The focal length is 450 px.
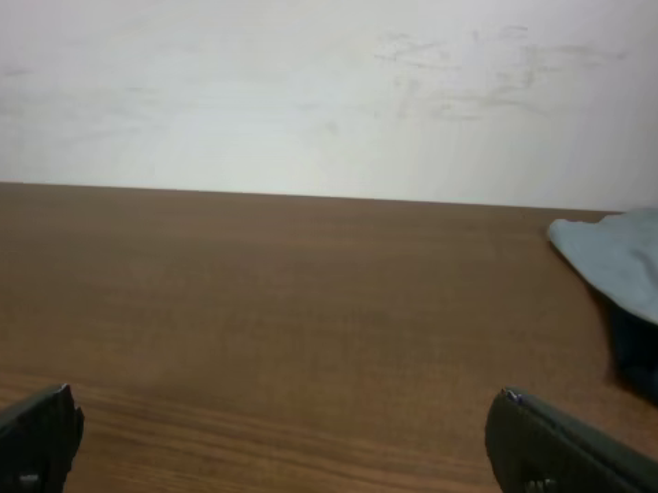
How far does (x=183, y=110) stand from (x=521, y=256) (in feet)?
1.522

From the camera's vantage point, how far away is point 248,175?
634 mm

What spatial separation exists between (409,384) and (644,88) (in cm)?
46.1

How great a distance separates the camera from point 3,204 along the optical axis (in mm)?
604

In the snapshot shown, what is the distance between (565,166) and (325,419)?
18.52 inches

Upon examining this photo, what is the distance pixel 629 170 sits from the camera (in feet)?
1.925

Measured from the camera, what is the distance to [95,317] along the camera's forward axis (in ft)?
1.276

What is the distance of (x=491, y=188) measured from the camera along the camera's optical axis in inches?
24.13

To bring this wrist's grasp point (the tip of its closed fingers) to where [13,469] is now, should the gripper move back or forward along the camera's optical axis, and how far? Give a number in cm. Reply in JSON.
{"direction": "back", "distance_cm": 2.7}

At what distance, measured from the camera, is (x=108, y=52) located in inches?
22.34

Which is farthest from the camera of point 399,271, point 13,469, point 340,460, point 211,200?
point 211,200

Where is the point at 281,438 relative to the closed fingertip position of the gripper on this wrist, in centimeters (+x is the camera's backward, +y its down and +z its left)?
(-19.2, 9.0, 2.1)

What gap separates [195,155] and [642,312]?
0.537m

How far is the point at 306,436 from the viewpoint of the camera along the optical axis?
11.39 inches

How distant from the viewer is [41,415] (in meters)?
0.076

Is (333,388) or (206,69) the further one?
(206,69)

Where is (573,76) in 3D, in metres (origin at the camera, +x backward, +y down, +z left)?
(-0.541, -0.197, -0.281)

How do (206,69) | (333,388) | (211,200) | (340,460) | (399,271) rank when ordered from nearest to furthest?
(340,460) → (333,388) → (399,271) → (206,69) → (211,200)

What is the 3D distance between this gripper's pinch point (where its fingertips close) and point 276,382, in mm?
246

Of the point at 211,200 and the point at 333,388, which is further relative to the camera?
the point at 211,200

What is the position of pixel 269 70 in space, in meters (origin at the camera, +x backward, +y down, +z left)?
(-0.563, -0.226, 0.077)

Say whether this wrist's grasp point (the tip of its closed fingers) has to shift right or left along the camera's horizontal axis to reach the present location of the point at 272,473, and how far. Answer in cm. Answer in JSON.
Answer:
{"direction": "left", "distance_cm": 2.4}

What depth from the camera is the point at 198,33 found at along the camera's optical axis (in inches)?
21.60

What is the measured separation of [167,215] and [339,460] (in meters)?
0.414

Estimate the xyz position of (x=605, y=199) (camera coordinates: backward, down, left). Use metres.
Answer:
(-0.606, -0.061, -0.352)

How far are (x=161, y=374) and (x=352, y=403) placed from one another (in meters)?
0.147

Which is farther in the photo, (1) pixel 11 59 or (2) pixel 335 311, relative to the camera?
(1) pixel 11 59
